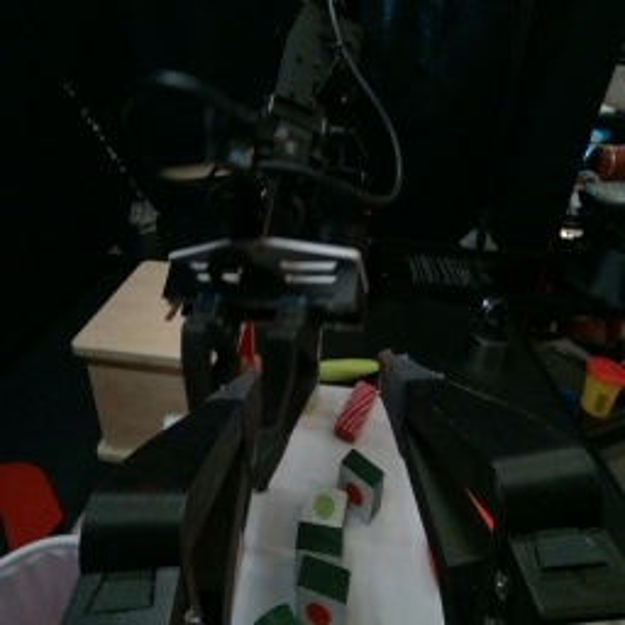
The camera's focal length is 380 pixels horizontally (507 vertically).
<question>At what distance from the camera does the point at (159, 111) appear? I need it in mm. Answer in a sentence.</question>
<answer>In camera coordinates, the point at (159, 111) has a depth of 814 mm.</answer>
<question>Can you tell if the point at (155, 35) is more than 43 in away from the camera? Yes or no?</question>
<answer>No.</answer>
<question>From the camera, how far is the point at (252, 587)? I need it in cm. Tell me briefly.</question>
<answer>The depth of the point at (252, 587) is 32.6 cm.</answer>
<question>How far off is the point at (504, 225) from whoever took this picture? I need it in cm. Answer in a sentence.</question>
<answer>Seen from the camera, the point at (504, 225) lies at a depth of 90.4 cm.</answer>
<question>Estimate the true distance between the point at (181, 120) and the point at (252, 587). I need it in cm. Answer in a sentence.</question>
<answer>The direct distance between the point at (181, 120) and the point at (252, 587) works out to 73.4 cm.</answer>
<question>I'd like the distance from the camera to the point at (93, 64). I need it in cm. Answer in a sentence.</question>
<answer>Along the camera's viewing axis, the point at (93, 64) is 67.1 cm out.</answer>
